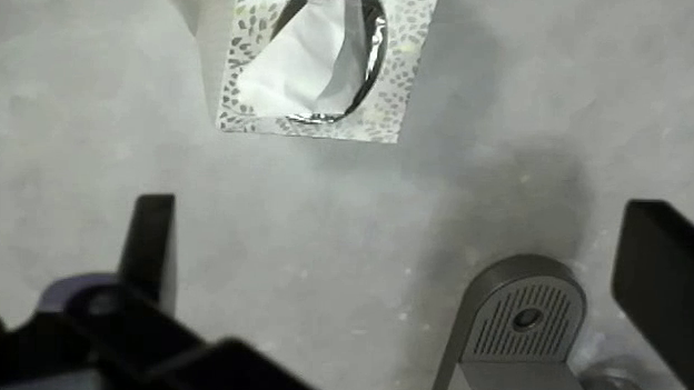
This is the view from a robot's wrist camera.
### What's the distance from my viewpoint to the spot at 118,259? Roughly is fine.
Approximately 66 cm.

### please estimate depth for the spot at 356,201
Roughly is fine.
Approximately 69 cm.

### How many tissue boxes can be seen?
One

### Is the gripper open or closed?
Open

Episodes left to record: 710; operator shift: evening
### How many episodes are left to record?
710 episodes

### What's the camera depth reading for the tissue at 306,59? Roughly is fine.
Approximately 43 cm.

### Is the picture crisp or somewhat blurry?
Somewhat blurry

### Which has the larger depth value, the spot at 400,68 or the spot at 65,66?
The spot at 65,66.

